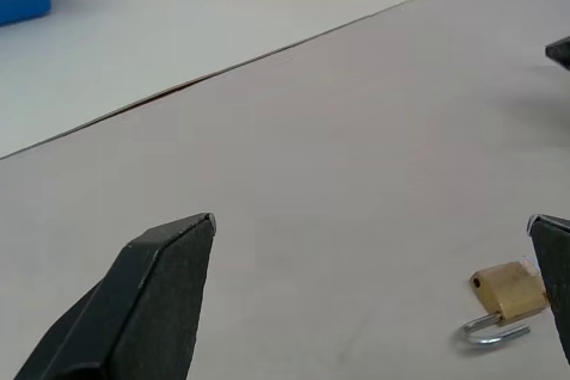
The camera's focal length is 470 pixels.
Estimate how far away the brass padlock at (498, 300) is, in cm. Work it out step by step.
Physical size: about 3.2 cm
Endpoints: (490, 267), (508, 340)
Size in pixels = sqrt((508 - 490)^2 + (340 - 267)^2) = 75 px
Distance = focal length * physical size / size in pixels = 470 * 3.2 / 75 = 20.1 cm
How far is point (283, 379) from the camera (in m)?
0.161
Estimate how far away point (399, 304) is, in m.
0.191
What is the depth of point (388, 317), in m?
0.186
